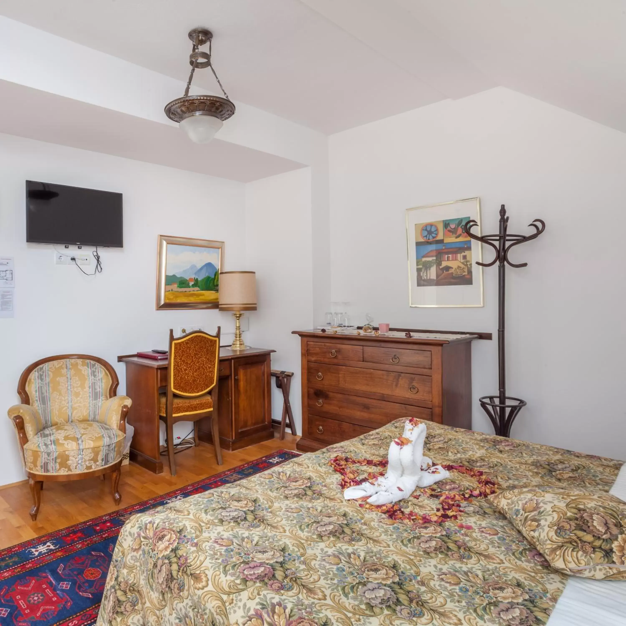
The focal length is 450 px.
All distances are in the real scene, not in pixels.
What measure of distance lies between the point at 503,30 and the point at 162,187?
121 inches

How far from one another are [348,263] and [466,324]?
4.22ft

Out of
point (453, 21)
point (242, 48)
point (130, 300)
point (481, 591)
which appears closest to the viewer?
point (481, 591)

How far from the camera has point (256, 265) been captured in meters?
4.77

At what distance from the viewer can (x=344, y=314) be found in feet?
13.6

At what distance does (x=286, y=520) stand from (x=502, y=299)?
2.30 m

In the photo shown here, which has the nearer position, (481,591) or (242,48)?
(481,591)

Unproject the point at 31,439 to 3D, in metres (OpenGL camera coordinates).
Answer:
(-1.76, -0.79, -2.83)

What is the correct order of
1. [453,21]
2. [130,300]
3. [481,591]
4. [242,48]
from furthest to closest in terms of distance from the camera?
[130,300] > [242,48] > [453,21] > [481,591]

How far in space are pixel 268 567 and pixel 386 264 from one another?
3.14m

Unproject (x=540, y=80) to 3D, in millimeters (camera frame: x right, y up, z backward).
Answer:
(1243, 1267, -2469)

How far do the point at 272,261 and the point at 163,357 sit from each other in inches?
59.7

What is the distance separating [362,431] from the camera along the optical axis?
3.49 m

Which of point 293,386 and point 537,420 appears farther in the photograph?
point 293,386

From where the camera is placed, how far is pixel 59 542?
247cm

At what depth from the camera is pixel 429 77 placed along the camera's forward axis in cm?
312

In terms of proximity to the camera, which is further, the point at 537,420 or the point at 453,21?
the point at 537,420

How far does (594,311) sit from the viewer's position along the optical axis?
2.95 m

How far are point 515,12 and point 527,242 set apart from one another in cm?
171

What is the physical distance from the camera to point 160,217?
4.14m

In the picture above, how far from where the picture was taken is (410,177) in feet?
12.6

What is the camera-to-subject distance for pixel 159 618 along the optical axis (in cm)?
125

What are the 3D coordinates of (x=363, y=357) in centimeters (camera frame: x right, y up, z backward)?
(39, -34, -348)
